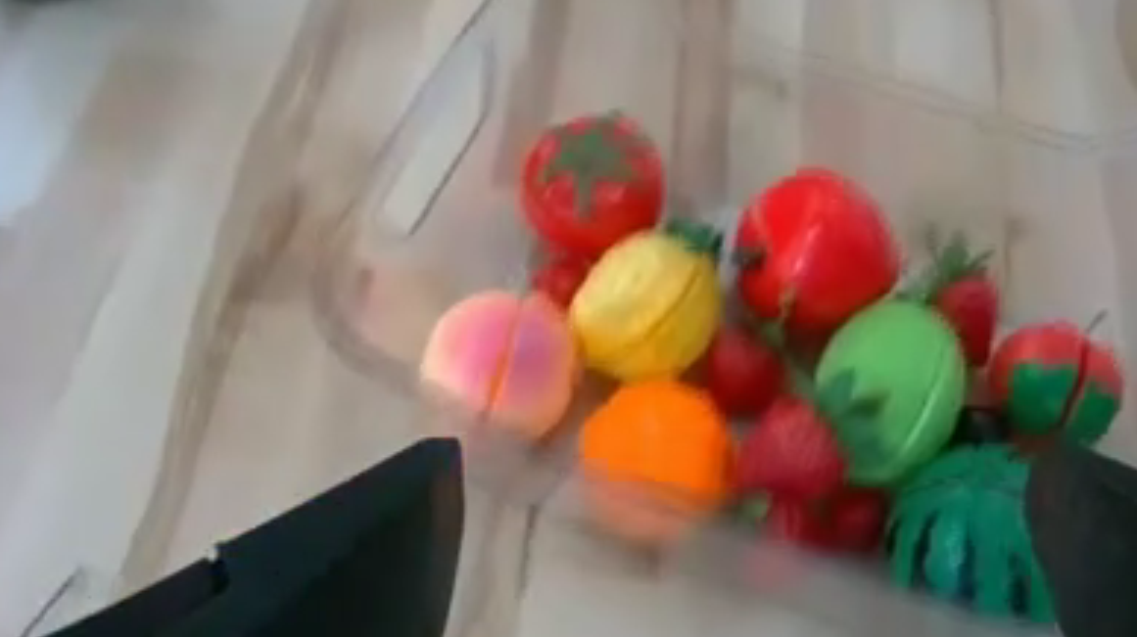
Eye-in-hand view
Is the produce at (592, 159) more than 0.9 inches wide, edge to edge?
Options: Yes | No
Yes
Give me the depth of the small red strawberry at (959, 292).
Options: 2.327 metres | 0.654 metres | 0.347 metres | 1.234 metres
0.347 metres
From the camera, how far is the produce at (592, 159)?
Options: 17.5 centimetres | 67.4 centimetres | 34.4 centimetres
34.4 centimetres
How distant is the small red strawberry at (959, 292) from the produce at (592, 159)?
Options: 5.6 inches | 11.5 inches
5.6 inches
